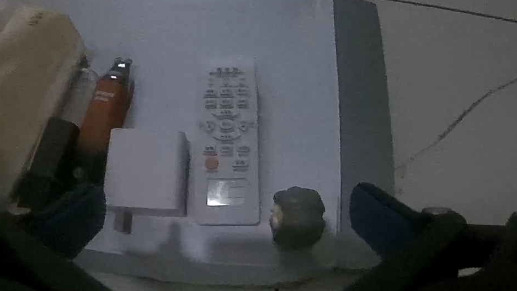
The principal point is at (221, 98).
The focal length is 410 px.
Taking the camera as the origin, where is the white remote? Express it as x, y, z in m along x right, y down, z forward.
(0.004, 0.042, 0.307)

